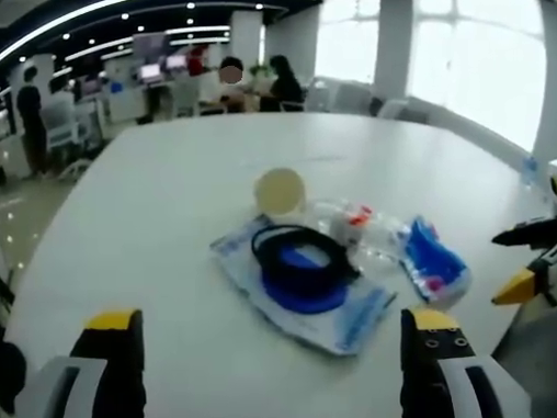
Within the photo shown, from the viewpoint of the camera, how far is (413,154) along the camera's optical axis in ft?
2.446

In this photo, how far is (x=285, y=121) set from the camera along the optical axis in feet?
3.080

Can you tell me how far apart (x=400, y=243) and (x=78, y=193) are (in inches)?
26.20

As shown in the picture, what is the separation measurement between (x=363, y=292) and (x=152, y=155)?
610mm

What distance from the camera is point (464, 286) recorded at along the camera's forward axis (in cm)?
24.9

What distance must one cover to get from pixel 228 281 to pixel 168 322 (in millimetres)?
86

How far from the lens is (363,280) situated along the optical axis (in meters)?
0.261

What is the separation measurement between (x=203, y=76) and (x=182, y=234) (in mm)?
2150

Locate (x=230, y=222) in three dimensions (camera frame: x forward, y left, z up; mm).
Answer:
(353, 73, -20)

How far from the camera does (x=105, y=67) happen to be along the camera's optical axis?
3.152 metres

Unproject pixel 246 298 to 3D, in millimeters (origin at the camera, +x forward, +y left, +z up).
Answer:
(240, 35, -98)

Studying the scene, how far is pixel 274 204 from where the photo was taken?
12.68 inches

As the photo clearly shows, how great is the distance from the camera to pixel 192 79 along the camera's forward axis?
74.99 inches

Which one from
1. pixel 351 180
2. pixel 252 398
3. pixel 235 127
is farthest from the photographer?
pixel 235 127

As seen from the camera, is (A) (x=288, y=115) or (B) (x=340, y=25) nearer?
(A) (x=288, y=115)

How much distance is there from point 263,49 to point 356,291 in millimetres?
6055

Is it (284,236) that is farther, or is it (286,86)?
(286,86)

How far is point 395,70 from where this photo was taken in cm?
227.9

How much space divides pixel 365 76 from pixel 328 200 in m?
3.293

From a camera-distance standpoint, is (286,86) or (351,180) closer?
(351,180)

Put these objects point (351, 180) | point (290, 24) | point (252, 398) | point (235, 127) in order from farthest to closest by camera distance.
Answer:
point (290, 24) → point (235, 127) → point (351, 180) → point (252, 398)

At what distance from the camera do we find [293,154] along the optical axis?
609mm

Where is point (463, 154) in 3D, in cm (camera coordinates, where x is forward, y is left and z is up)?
(93.7, -99.8, 29.9)
